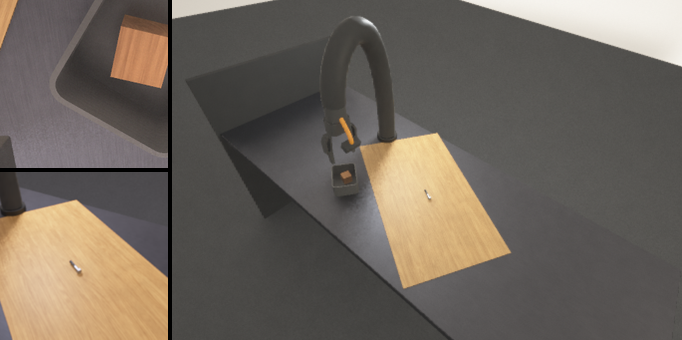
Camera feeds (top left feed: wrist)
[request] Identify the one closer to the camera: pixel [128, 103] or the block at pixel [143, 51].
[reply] The block at pixel [143, 51]
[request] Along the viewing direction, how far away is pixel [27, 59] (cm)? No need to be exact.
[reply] 24 centimeters
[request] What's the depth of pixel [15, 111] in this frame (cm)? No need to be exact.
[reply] 26 centimeters
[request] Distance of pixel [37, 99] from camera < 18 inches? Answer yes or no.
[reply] Yes
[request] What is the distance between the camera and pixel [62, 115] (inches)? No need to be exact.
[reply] 10 inches
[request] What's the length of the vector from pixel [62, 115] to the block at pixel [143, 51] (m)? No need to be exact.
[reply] 0.09 meters
